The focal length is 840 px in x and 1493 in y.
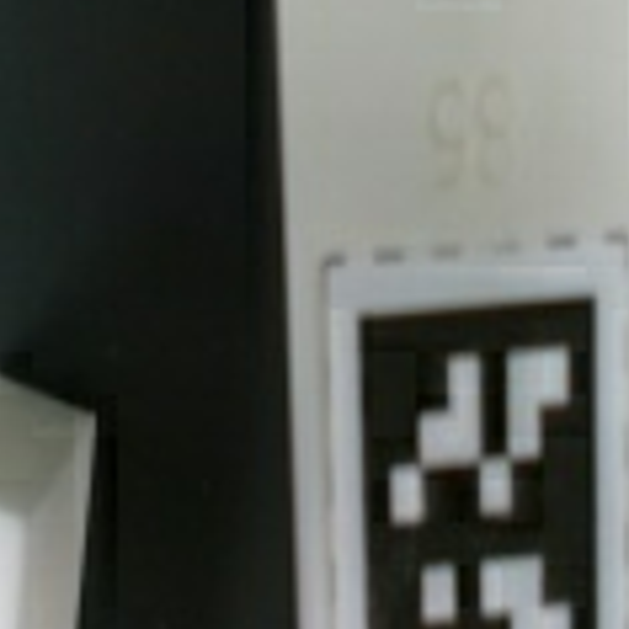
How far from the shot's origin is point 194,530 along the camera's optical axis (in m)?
0.172

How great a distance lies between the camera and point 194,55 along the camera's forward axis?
0.158m

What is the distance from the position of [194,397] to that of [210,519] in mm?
14

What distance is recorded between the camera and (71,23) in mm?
160

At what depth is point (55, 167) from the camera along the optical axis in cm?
16.4

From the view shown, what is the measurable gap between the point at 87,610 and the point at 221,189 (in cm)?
5.6

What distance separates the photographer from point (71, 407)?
0.171m

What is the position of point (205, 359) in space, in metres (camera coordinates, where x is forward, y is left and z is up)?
(0.166, 0.021, -0.005)

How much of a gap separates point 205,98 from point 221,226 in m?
0.014

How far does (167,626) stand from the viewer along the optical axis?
17.5cm

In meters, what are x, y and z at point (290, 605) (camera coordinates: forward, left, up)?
(0.171, 0.005, -0.033)

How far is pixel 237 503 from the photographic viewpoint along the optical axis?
0.170m

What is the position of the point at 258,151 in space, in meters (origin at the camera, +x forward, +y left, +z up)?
(0.159, 0.010, 0.017)

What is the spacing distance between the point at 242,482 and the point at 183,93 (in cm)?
4.4

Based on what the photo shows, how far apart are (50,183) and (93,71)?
1.5cm

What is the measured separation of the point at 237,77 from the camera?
0.158m

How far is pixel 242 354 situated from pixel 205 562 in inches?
1.01

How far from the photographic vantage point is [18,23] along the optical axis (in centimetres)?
16.1
